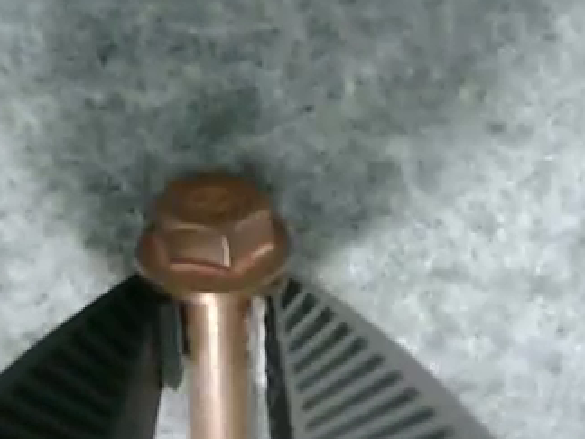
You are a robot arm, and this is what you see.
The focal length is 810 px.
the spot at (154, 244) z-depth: 4 in
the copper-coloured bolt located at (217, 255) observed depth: 4 in
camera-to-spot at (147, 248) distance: 4 in
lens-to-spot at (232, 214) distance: 4 in
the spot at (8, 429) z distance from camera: 4 in
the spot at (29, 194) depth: 4 in
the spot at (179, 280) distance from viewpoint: 4 in
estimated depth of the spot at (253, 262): 4 in
